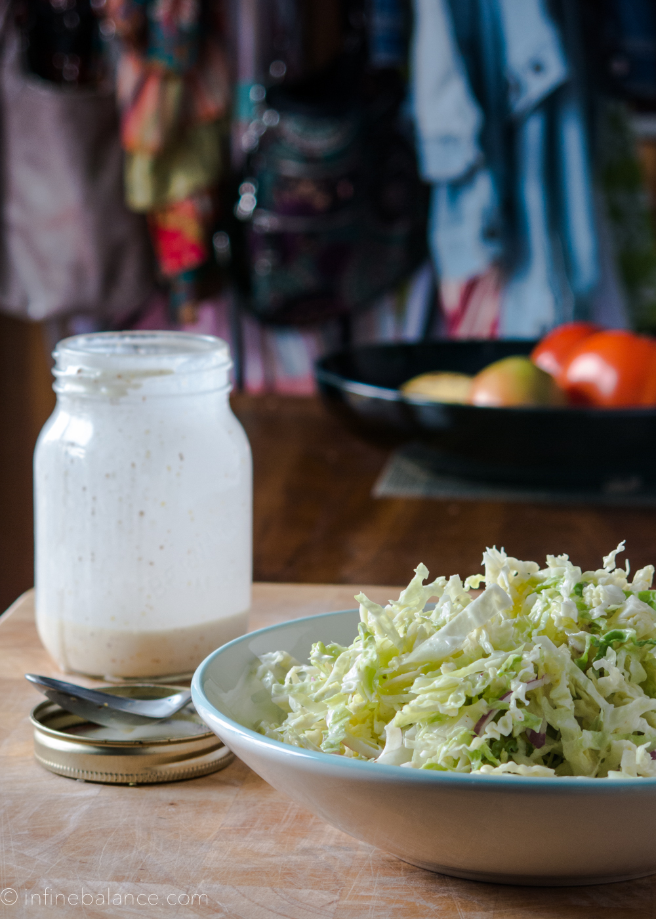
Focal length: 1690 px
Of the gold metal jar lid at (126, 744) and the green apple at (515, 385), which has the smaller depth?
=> the gold metal jar lid
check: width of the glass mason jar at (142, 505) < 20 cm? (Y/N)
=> Y
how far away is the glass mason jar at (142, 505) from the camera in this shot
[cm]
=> around 67.7 cm
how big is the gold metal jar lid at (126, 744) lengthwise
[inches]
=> around 2.8 in
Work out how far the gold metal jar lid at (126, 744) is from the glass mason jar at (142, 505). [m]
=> around 0.115 m
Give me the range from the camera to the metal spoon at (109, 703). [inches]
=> around 24.5 in
